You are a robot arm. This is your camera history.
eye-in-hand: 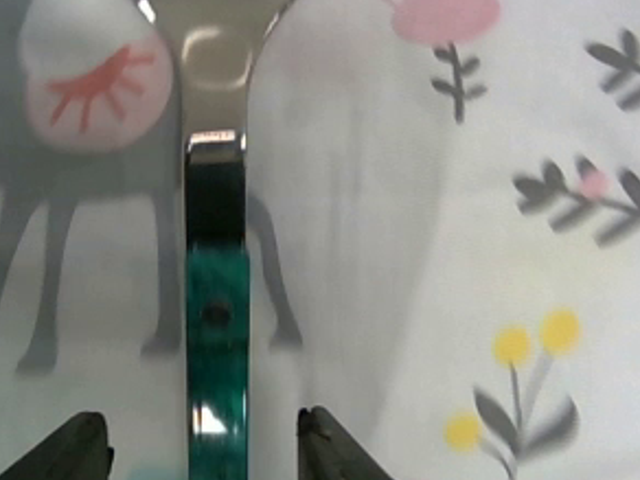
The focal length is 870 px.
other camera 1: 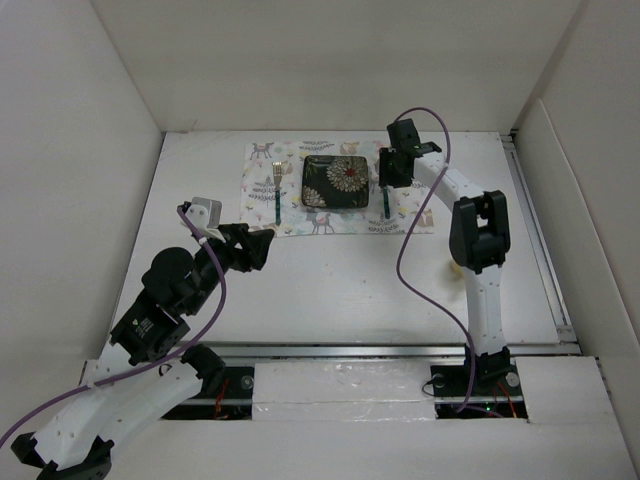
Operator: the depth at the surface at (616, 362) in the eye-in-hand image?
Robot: roughly 17.2 cm
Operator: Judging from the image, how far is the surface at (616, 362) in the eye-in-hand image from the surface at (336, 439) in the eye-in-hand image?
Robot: roughly 7.6 cm
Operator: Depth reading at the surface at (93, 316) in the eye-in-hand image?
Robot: roughly 16.6 cm
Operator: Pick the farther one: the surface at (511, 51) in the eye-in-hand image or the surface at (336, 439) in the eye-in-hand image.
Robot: the surface at (511, 51) in the eye-in-hand image
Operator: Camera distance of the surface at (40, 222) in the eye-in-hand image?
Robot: roughly 16.2 cm
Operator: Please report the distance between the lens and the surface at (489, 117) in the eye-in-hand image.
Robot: roughly 15.9 cm
